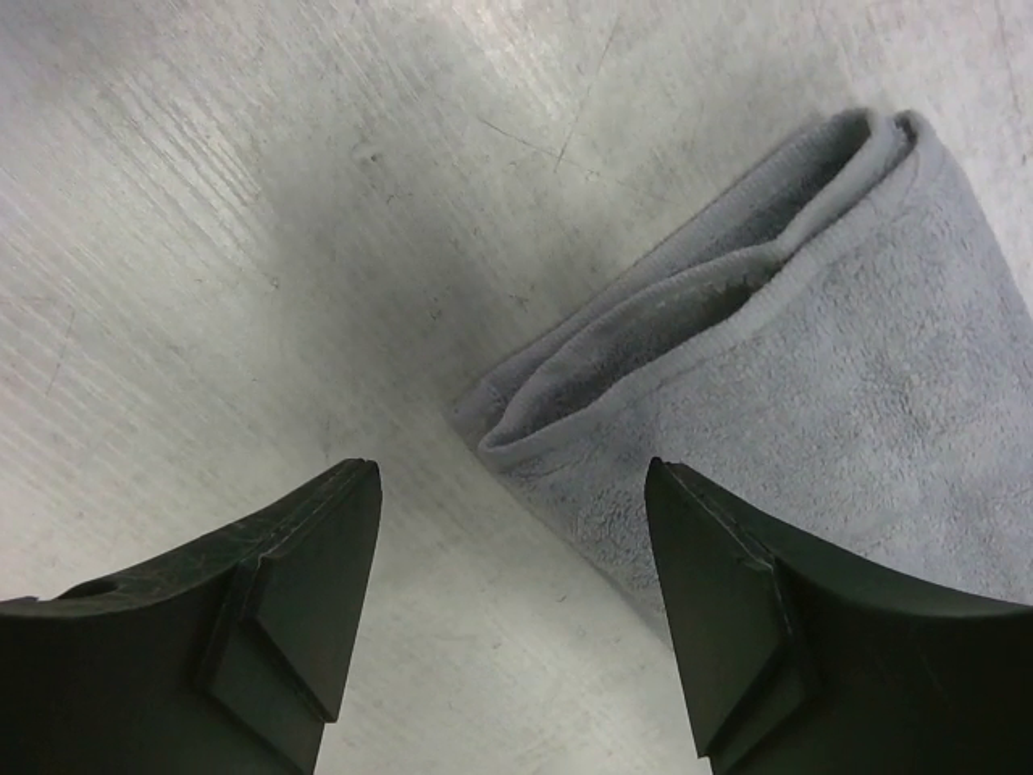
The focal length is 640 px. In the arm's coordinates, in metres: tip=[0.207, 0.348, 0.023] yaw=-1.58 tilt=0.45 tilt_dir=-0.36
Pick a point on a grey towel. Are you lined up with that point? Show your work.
Grey towel: pixel (819, 347)
Where the gripper would land: (497, 452)
Error right in the image ≈ 0.074 m
Error up in the image ≈ 0.027 m
Image right, in the arm's axes = (cos(yaw), sin(yaw)) = (cos(-1.58), sin(-1.58)) = (-0.009, -1.000)
Image up, in the arm's axes = (-sin(yaw), cos(yaw)) = (1.000, -0.009)
Move = error right * image right + error up * image up = 0.074 * (-0.009, -1.000) + 0.027 * (1.000, -0.009) = (0.026, -0.074) m
Target = tip + move = (0.207, 0.348) + (0.026, -0.074) = (0.233, 0.274) m
Distance to move = sqrt(0.026^2 + (-0.074)^2) = 0.078 m
Lined up (within 0.02 m)? 0.078 >= 0.02, so no
